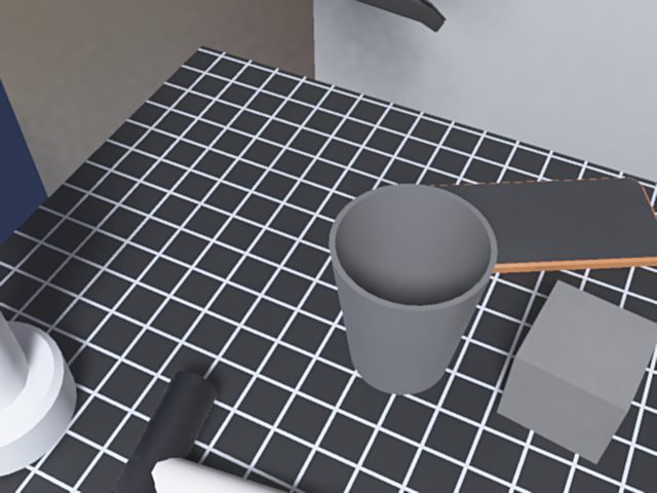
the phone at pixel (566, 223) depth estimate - 50.9 cm
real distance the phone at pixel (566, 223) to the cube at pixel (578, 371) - 15.5 cm
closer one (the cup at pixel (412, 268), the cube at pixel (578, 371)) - The cube
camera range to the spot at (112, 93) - 175.3 cm
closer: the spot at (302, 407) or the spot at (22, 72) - The spot at (302, 407)
